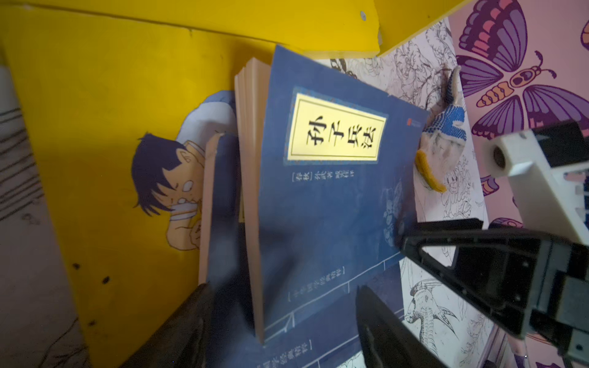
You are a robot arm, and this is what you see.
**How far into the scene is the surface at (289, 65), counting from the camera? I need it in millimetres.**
93mm

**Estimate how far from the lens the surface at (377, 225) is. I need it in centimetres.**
16.6cm

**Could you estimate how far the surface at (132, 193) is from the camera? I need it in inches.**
3.7in

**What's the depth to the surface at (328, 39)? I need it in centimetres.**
18.6cm

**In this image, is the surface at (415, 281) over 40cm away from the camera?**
No

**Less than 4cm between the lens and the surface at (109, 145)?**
No

